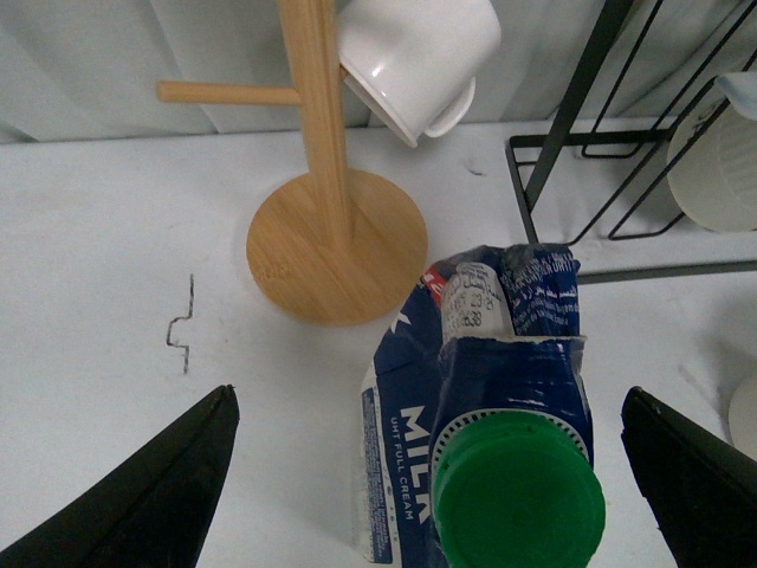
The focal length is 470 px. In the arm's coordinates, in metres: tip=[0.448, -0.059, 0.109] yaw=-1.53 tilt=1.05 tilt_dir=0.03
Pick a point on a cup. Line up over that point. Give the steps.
Cup: at (411, 53)
Where the gripper would land: (396, 459)
Error right in the image ~ 0.004 m
Error up in the image ~ 0.160 m
Image right, in the arm's axes = (cos(yaw), sin(yaw)) = (cos(-1.53), sin(-1.53)) = (0.041, -0.999)
Image up, in the arm's axes = (-sin(yaw), cos(yaw)) = (0.999, 0.041)
Move = error right * image right + error up * image up = 0.004 * (0.041, -0.999) + 0.160 * (0.999, 0.041) = (0.160, 0.003) m
New position = tip + move = (0.448, -0.059) + (0.160, 0.003) = (0.608, -0.056) m
Distance to move = sqrt(0.160**2 + 0.003**2) = 0.160 m
Lined up before the move (within 0.02 m)? 0.160 >= 0.02, so no
